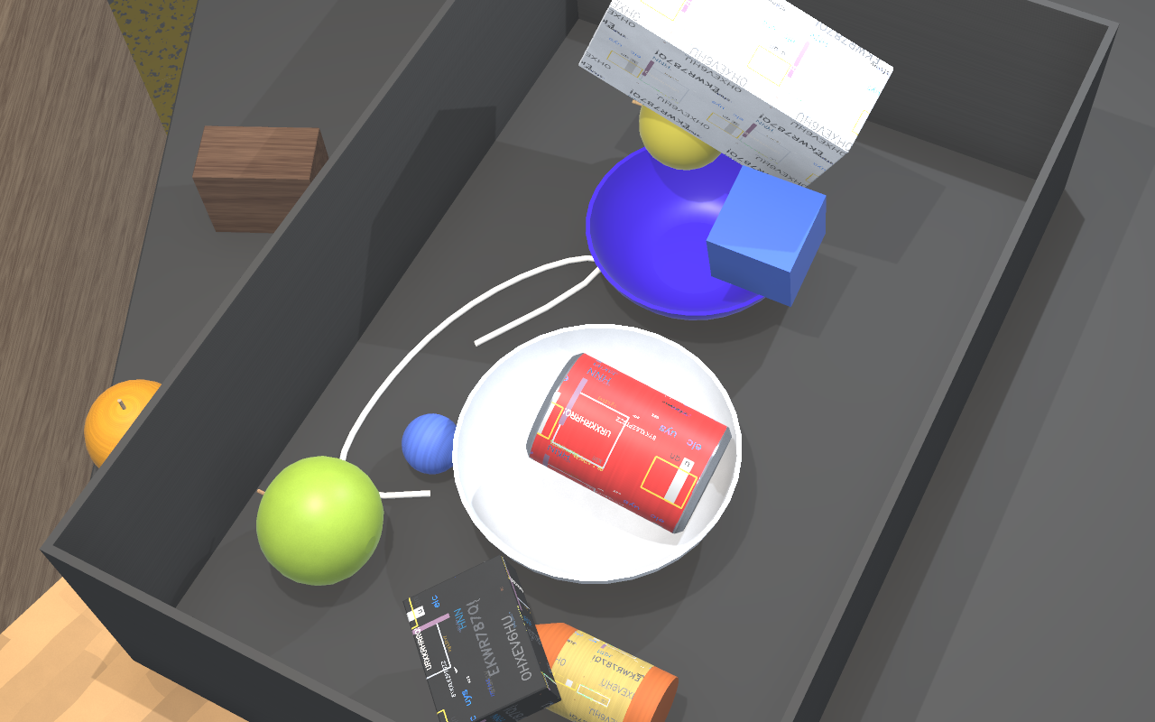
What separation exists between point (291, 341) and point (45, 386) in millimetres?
797

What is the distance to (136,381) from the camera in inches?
41.24

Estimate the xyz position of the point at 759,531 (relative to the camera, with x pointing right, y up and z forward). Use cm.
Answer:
(11.7, -10.9, 102.2)

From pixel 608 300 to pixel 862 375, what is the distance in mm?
184

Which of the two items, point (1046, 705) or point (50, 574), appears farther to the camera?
point (50, 574)

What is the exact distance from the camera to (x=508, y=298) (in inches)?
44.34

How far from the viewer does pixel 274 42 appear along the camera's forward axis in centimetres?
127.1

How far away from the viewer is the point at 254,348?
0.982m

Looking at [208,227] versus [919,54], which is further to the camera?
[208,227]

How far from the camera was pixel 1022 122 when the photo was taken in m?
1.110

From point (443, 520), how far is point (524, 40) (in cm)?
37.1

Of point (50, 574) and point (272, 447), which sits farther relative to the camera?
point (50, 574)

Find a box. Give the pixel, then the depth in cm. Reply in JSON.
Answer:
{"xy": [481, 646], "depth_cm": 91.9}

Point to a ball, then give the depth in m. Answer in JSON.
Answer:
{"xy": [429, 443], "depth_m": 1.027}

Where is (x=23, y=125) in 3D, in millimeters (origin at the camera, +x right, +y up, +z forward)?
(-576, 244, 1657)

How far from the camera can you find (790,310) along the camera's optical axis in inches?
43.58

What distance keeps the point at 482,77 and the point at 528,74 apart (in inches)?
3.22

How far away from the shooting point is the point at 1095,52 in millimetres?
1027

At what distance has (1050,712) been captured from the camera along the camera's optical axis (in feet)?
3.135
